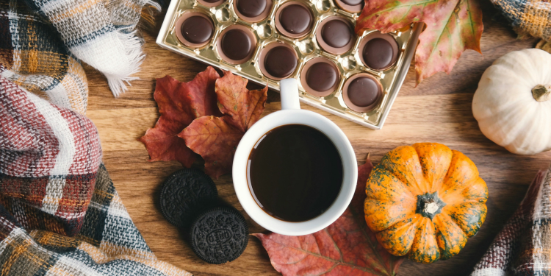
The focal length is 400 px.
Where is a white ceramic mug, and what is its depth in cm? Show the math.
Position in the image: (292, 118)
Opposite edges: (289, 79), (299, 235)
Size in the image = √((299 - 289)² + (235 - 79)²) = 156 px
True size ≈ 10.4 cm
Depth = focal length × true size / size in the image = 400 × 10.4 / 156 = 26.7 cm
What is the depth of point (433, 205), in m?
0.275
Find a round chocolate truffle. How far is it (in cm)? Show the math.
Position in the image: (336, 33)
Opposite edges: (322, 29), (351, 37)
Size in the image = √((351 - 322)² + (37 - 29)²) = 30 px
True size ≈ 2.3 cm
Depth = focal length × true size / size in the image = 400 × 2.3 / 30 = 30.7 cm
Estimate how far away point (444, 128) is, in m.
0.321
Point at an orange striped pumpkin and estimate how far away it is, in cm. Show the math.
Position in the image: (425, 202)
Opposite edges: (364, 210), (486, 191)
Size in the image = √((486 - 364)² + (210 - 191)²) = 123 px
True size ≈ 8.9 cm
Depth = focal length × true size / size in the image = 400 × 8.9 / 123 = 28.9 cm
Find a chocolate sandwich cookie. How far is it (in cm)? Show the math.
Position in the image: (186, 196)
Opposite edges: (165, 218), (206, 175)
Size in the image = √((206 - 165)² + (218 - 175)²) = 59 px
True size ≈ 4.6 cm
Depth = focal length × true size / size in the image = 400 × 4.6 / 59 = 31.2 cm
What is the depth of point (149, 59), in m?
0.328
